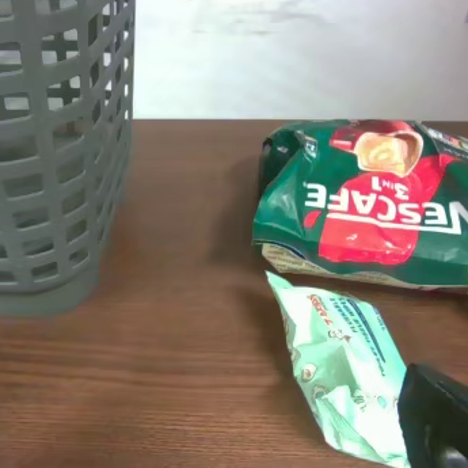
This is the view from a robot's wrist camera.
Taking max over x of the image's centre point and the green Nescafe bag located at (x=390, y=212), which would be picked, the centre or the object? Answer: The object.
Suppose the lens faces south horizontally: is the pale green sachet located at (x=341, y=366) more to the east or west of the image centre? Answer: West.
